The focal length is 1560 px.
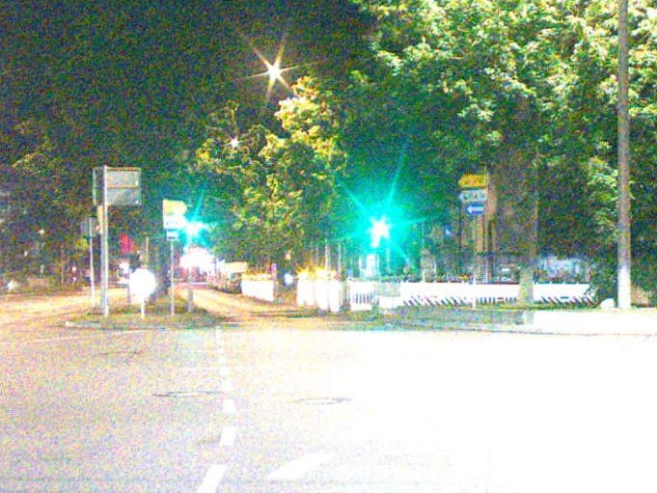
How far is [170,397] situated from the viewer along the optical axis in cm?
1913

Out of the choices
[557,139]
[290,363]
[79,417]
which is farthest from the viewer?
[557,139]

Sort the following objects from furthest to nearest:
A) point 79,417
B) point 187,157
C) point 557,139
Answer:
1. point 187,157
2. point 557,139
3. point 79,417

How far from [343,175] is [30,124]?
1289 centimetres

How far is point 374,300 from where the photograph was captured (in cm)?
5056

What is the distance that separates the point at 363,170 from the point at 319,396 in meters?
38.7

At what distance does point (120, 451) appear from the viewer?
526 inches

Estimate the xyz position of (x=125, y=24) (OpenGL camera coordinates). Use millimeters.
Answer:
(-7626, 8020, -60551)

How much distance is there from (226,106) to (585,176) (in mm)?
25368

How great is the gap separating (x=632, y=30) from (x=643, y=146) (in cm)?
516

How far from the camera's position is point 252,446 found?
1368cm

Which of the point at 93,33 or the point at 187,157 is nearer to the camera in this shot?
the point at 93,33

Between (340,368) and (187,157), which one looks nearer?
(340,368)

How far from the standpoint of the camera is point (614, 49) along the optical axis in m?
42.9

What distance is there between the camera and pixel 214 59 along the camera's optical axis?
59.9 m

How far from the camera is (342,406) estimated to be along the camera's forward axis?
17.2 meters

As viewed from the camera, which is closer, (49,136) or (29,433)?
(29,433)

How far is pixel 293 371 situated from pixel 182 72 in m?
37.3

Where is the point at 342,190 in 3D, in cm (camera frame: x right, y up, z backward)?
(56, 195, -5696)

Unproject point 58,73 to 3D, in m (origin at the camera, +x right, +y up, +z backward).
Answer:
(-9.81, 6.03, -58.84)

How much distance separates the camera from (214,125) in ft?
194

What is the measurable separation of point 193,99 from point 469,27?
23.6 m

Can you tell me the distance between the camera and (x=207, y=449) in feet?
44.1
